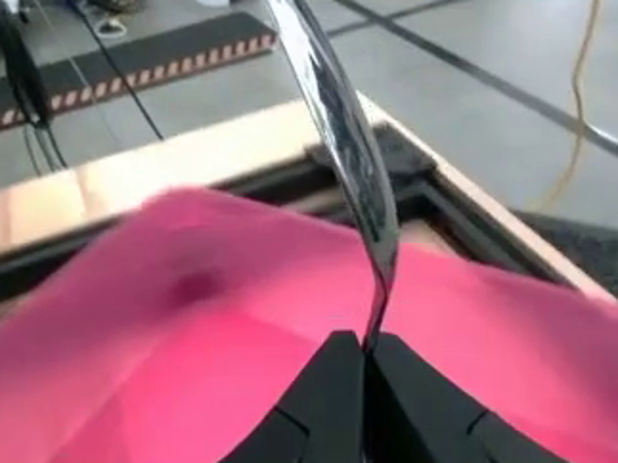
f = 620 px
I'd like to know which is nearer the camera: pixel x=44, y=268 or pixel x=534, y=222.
pixel x=44, y=268
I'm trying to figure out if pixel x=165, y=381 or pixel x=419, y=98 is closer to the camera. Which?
pixel x=165, y=381
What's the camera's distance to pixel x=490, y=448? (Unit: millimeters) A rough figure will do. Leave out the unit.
65
